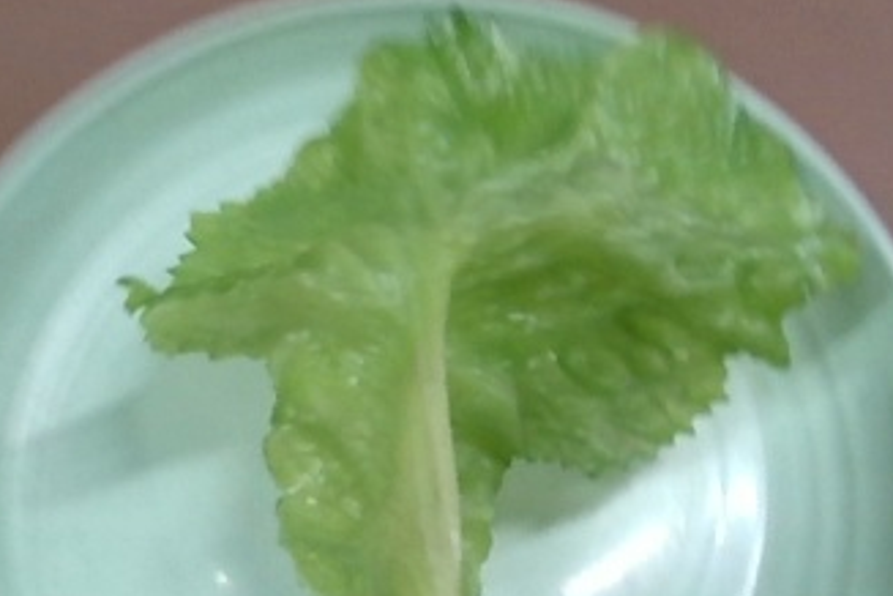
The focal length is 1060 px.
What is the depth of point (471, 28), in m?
0.17
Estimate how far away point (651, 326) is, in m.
0.17
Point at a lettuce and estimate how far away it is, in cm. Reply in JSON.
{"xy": [520, 258], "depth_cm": 15.4}
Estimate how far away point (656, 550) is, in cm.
20.1
